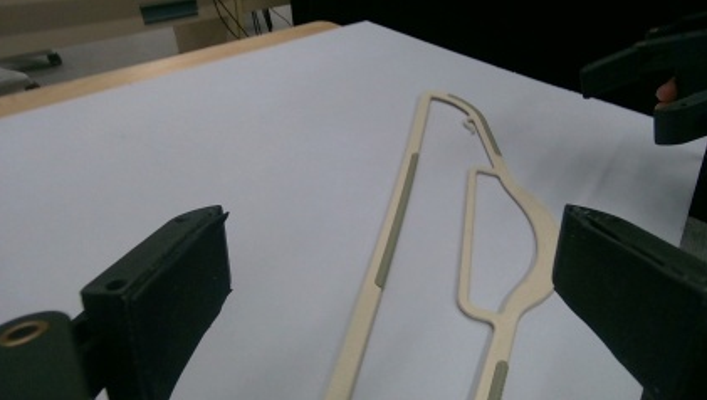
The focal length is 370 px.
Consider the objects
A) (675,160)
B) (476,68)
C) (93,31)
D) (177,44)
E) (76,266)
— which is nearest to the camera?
(76,266)

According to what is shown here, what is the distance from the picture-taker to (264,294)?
0.211 meters

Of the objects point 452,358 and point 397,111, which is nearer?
point 452,358

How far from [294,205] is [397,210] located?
0.248 feet

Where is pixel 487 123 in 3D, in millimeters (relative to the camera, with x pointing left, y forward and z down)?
(-142, 384, -81)

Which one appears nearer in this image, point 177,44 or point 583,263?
point 583,263

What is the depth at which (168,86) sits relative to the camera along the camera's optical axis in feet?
1.294

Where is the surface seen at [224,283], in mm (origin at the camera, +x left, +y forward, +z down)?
(32, 91, 21)

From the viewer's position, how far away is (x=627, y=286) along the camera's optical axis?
0.071m

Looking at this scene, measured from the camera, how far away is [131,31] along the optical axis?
4.218 ft

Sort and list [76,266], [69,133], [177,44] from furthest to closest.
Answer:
[177,44]
[69,133]
[76,266]

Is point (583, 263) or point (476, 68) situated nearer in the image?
point (583, 263)

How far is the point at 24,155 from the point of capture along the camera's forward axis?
0.953 feet

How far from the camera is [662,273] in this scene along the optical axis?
64 mm

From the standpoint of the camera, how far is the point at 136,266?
0.215 feet

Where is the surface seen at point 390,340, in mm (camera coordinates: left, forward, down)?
(-20, 196, 76)

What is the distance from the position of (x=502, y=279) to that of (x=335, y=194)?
0.133 meters

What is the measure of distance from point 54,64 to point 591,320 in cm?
231.9

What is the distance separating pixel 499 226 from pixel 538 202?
0.049 m

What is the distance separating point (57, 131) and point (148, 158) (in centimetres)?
9.6

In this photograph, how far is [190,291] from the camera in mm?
76

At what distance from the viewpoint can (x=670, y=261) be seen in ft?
0.215

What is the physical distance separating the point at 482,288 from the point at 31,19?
1474mm
